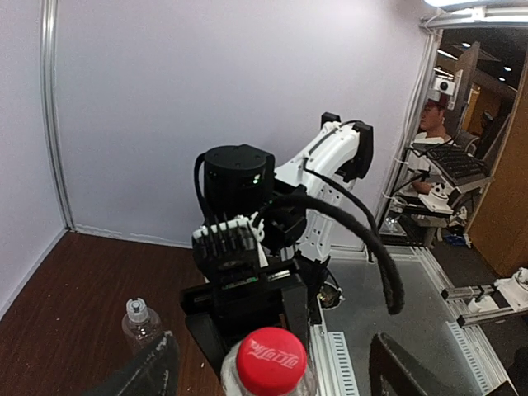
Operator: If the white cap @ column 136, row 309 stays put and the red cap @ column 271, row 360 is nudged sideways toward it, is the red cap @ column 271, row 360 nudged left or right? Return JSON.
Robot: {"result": "left"}
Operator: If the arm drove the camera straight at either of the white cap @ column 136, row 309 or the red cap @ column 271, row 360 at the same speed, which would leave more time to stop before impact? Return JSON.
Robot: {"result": "the white cap"}
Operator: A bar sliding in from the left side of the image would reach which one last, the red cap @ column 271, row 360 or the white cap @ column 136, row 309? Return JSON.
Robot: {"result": "the red cap"}
